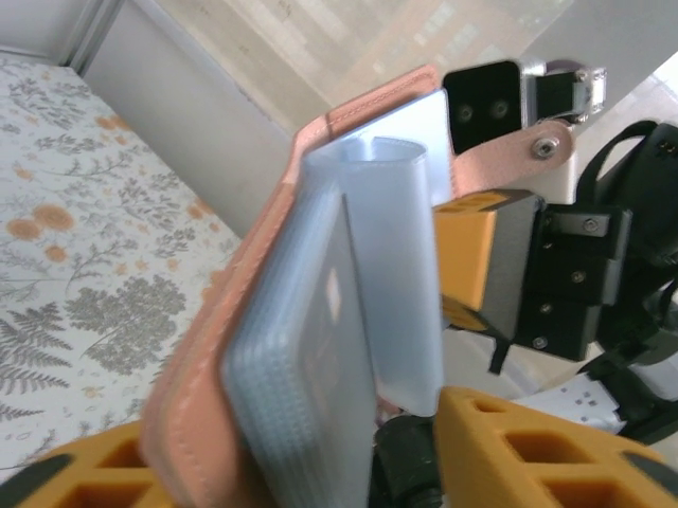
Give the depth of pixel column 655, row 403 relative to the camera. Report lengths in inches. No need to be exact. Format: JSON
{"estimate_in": 17}
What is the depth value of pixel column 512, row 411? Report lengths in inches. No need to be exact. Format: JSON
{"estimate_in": 3}
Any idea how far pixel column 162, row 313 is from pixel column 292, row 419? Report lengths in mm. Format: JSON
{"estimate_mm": 461}
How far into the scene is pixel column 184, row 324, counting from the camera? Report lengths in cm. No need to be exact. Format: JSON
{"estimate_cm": 50}
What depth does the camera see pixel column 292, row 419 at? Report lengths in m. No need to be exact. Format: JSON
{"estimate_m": 0.07}
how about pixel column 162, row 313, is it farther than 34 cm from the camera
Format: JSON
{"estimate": true}
